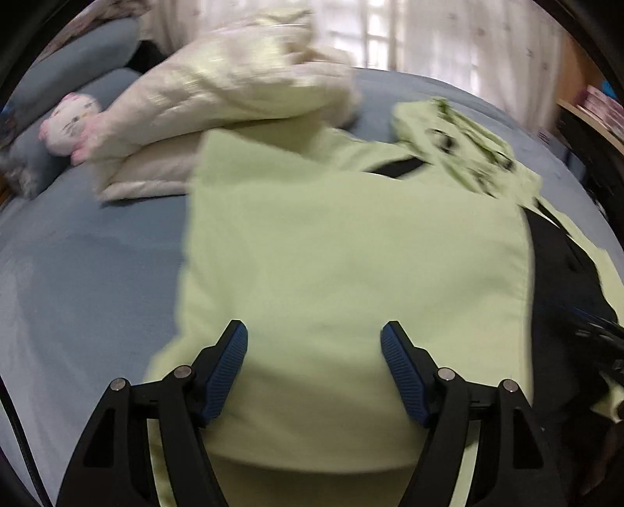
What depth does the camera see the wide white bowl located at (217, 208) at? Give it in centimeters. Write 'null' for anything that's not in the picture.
null
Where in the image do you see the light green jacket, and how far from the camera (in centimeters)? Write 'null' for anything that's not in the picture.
(351, 265), 13.2 cm
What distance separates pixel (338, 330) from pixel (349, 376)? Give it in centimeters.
~2.3 cm.
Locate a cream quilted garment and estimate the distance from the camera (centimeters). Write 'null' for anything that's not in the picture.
(218, 101), 13.3 cm
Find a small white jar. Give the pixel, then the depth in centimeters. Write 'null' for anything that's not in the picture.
null
